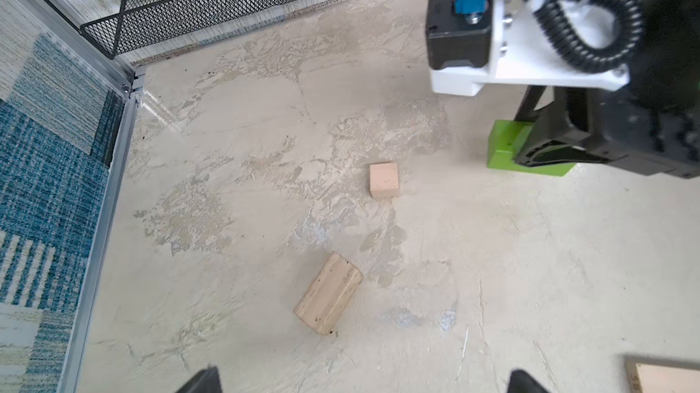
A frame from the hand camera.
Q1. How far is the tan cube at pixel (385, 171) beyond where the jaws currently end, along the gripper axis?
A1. roughly 9.1 inches

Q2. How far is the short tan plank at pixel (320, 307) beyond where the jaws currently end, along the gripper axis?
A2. roughly 5.1 inches

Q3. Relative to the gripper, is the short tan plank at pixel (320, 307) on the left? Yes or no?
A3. yes

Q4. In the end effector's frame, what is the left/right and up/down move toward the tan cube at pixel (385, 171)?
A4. 1.0 inches to the right, 2.0 inches down

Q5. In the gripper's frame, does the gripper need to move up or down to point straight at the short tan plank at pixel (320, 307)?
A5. down

